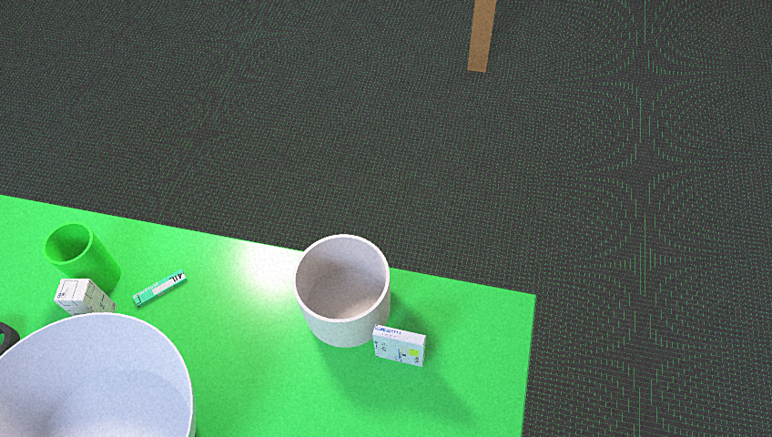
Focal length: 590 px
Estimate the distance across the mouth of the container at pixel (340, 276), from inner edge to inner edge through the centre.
10.1 cm
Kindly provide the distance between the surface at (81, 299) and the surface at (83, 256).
4.9 cm
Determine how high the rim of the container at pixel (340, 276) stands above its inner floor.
7.4 cm
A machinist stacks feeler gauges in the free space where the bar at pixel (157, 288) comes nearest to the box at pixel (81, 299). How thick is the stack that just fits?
2.1 cm
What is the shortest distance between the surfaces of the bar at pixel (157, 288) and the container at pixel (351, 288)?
15.5 cm
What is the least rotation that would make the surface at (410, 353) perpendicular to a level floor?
0°
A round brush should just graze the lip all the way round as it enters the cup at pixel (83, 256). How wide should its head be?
5.1 cm
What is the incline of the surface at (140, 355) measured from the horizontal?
71°
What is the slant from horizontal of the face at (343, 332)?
89°
